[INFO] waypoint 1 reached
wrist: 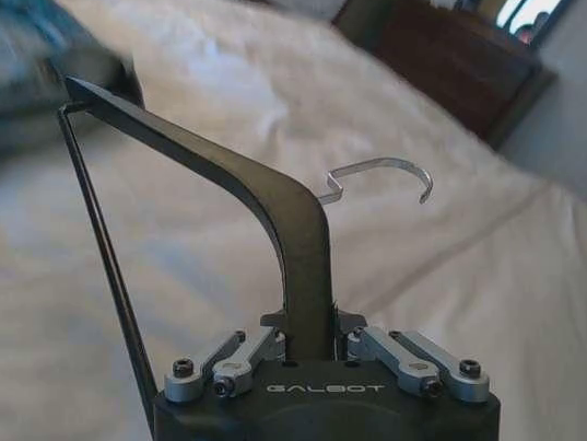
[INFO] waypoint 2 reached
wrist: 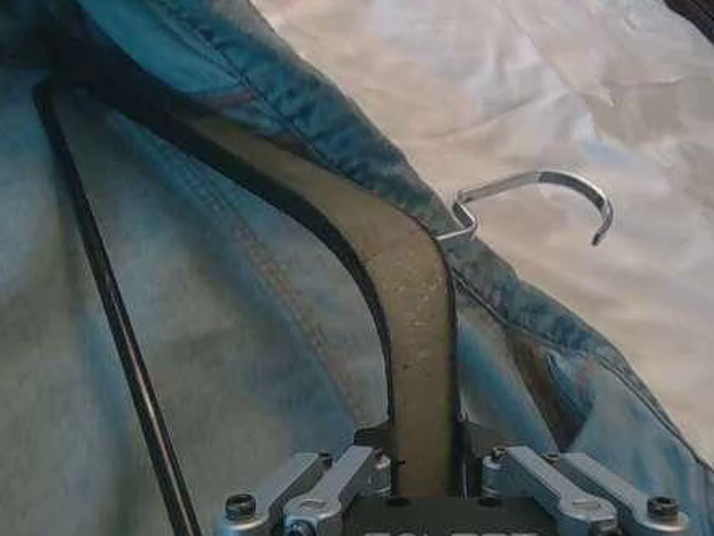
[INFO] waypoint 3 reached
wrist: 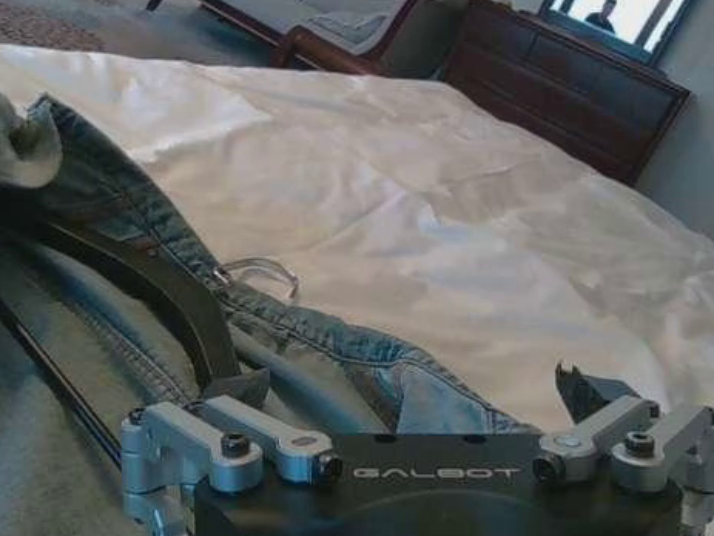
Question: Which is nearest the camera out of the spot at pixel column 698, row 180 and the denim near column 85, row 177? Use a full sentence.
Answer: Of the spot at pixel column 698, row 180 and the denim near column 85, row 177, the one in front from the camera's view is the denim near column 85, row 177.

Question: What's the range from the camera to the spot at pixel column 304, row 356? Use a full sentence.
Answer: The distance between the lens and the spot at pixel column 304, row 356 is 46.2 cm.

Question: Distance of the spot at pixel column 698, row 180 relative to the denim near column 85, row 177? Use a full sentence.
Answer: The vector from the denim near column 85, row 177 to the spot at pixel column 698, row 180 has a length of 326.4 cm.

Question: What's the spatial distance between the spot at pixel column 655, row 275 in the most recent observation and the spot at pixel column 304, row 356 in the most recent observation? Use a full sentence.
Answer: The 3D distance between the spot at pixel column 655, row 275 in the most recent observation and the spot at pixel column 304, row 356 in the most recent observation comes to 74.5 cm.

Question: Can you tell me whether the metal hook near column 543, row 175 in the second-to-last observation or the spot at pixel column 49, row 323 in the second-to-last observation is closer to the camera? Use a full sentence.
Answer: Of the spot at pixel column 49, row 323 in the second-to-last observation and the metal hook near column 543, row 175 in the second-to-last observation, the one nearer the lens is the spot at pixel column 49, row 323 in the second-to-last observation.

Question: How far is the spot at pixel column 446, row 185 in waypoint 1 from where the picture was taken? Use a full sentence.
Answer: From the lens, the spot at pixel column 446, row 185 in waypoint 1 is about 84.3 cm away.

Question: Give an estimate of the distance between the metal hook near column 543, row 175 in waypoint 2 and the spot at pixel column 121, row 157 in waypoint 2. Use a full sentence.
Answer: The straight-line distance between the metal hook near column 543, row 175 in waypoint 2 and the spot at pixel column 121, row 157 in waypoint 2 is 38.4 cm.

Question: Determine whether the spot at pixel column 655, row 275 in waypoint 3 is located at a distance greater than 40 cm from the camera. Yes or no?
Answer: Yes.

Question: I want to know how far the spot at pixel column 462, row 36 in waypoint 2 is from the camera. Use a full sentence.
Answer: From where the picture was taken, the spot at pixel column 462, row 36 in waypoint 2 is about 62.1 cm away.

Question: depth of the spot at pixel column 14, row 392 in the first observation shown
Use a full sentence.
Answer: The distance from the camera to the spot at pixel column 14, row 392 in the first observation shown is 28.1 cm.

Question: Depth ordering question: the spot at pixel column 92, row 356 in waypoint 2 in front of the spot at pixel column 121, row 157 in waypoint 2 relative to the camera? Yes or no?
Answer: Yes.

